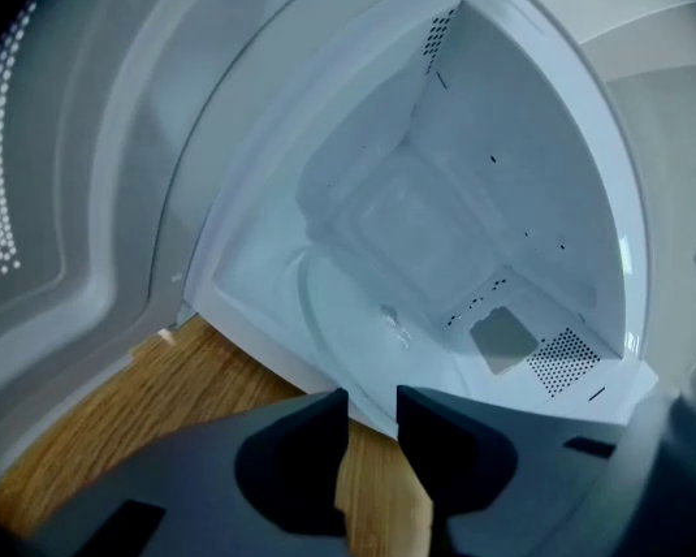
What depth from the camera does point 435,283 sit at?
1.086ft

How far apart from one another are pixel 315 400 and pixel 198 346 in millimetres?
89

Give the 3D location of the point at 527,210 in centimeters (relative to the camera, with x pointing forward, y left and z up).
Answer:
(15.1, -18.4, 7.5)

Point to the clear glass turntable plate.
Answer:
[388,316]

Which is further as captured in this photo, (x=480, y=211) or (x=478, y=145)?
(x=480, y=211)

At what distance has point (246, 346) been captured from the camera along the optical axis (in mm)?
108

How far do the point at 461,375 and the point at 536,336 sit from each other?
0.369ft

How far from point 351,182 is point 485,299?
28.4 centimetres

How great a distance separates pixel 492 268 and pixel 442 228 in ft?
0.39

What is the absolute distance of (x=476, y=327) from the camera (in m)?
0.26

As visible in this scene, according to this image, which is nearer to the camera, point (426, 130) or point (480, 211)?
point (426, 130)

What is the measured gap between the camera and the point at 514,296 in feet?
0.77

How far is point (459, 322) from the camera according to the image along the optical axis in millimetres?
299

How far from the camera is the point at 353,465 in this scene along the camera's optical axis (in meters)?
0.11

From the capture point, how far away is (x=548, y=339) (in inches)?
5.94

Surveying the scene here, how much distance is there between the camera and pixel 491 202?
0.668 feet

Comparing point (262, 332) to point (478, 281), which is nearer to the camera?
point (262, 332)

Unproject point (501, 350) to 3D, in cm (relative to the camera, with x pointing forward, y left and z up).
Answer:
(19.7, -19.6, -9.2)
